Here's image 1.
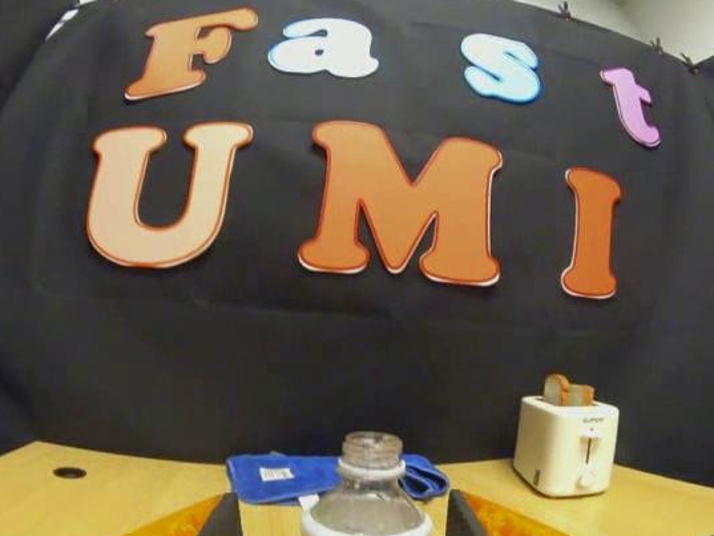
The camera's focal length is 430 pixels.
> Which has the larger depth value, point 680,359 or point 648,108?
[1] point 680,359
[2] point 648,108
2
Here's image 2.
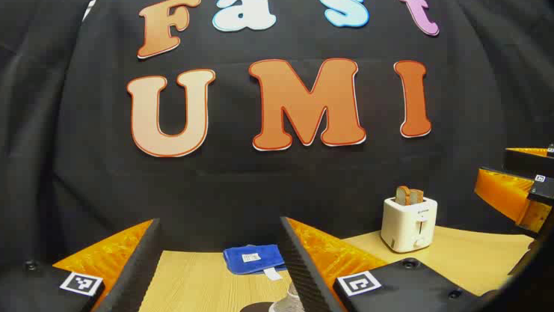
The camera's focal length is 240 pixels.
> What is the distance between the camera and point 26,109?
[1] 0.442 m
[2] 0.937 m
1
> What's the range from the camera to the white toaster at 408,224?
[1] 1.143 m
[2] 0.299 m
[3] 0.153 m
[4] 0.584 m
4
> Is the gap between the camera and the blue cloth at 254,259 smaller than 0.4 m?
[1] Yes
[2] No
2
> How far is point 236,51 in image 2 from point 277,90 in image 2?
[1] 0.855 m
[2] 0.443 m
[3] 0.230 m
3
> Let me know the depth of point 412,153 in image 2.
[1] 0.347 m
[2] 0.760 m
2
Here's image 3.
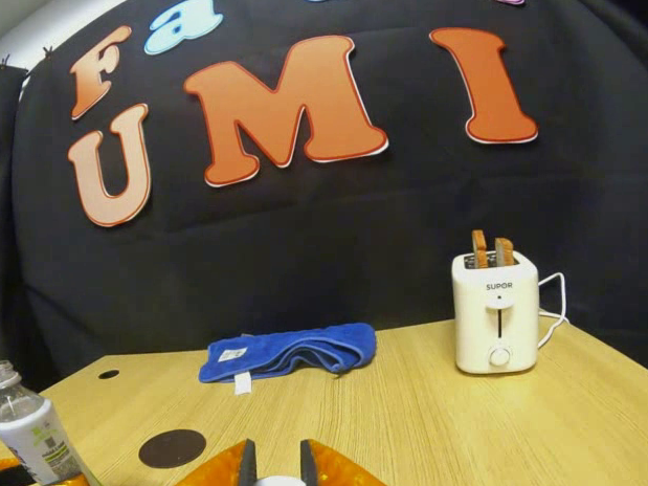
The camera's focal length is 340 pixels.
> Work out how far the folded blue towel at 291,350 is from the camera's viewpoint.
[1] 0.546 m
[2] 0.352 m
1
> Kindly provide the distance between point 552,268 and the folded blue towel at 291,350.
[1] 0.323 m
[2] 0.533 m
2
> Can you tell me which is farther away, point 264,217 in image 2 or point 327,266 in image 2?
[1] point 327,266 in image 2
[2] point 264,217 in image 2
2
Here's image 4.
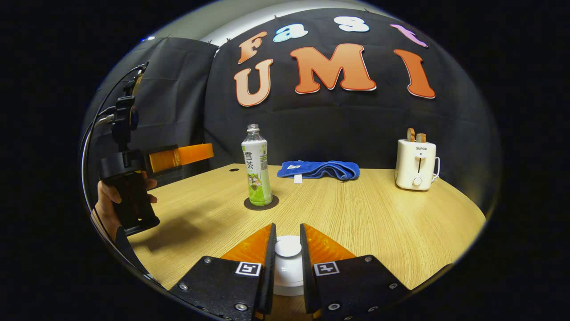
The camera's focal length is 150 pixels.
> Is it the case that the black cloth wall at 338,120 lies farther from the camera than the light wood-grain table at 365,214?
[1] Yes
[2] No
1
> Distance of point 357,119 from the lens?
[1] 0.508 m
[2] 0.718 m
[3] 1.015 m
1
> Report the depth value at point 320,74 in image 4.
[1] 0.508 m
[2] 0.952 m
1
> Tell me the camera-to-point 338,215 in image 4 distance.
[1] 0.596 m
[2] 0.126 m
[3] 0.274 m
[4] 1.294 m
3
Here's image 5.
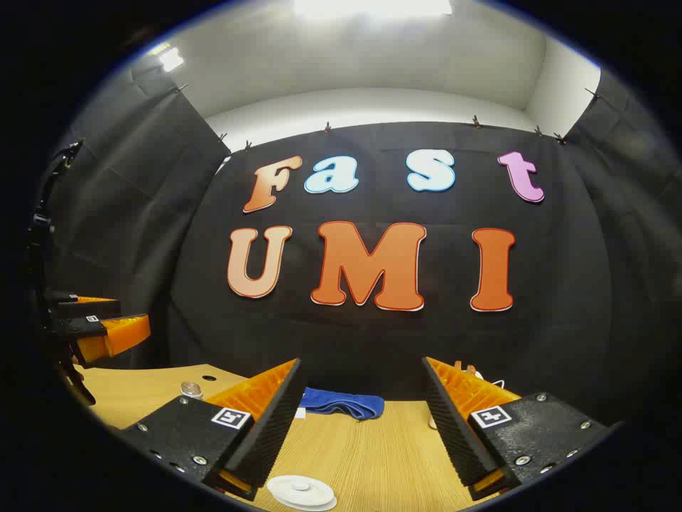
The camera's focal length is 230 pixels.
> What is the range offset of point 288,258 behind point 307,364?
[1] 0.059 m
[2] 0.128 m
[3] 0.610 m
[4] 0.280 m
2
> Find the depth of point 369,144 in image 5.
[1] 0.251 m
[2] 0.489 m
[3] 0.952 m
3
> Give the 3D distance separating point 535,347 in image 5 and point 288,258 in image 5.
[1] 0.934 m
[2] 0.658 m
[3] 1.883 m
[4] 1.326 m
1
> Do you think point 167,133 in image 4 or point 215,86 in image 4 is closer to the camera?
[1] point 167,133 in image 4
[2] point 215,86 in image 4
1
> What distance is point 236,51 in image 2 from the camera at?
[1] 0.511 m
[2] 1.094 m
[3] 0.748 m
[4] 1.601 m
3
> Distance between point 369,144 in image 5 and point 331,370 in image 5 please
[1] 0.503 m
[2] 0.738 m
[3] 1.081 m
3
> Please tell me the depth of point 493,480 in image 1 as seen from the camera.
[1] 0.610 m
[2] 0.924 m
1
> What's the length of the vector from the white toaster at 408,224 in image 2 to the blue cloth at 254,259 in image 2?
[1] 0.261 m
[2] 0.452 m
2
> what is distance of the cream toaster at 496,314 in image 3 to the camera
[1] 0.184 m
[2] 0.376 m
2
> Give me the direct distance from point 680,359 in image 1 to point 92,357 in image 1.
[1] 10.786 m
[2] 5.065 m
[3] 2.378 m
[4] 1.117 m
4
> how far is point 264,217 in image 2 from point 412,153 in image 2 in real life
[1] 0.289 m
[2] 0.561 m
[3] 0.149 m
2
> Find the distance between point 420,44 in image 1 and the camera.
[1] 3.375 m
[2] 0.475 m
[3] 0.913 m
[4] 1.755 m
3
